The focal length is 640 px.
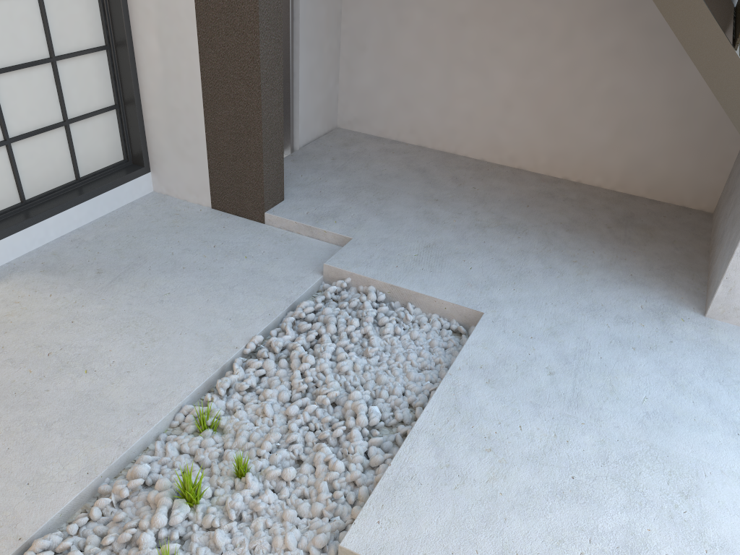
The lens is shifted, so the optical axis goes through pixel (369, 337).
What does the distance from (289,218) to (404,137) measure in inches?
51.6

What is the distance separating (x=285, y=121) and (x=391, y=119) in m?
0.68

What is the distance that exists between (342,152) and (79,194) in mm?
1503

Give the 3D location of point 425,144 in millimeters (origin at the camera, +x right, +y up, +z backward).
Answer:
(339, 1182, -3909)

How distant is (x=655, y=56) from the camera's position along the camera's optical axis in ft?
10.3

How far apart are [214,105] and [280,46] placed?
1.29 ft

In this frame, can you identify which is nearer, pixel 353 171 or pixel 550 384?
pixel 550 384

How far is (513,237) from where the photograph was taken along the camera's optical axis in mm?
2996

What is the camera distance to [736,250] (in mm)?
2367

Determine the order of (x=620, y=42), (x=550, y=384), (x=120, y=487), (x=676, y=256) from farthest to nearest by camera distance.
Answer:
(x=620, y=42)
(x=676, y=256)
(x=550, y=384)
(x=120, y=487)

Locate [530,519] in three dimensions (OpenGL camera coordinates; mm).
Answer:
(418, -474, -1668)

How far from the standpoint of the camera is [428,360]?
2307 millimetres

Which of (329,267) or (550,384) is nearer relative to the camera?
(550,384)

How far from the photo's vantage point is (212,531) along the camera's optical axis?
5.45 ft

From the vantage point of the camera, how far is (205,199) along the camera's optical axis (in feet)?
10.3

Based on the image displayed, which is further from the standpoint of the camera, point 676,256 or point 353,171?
point 353,171

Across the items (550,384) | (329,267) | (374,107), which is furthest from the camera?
(374,107)

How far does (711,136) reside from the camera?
10.6ft

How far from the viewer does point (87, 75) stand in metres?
2.81

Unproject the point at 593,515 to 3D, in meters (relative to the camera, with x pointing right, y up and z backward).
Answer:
(0.59, -0.47, -1.69)

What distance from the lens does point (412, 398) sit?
2129mm

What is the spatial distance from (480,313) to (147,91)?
187cm

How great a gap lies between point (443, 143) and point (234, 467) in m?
2.66
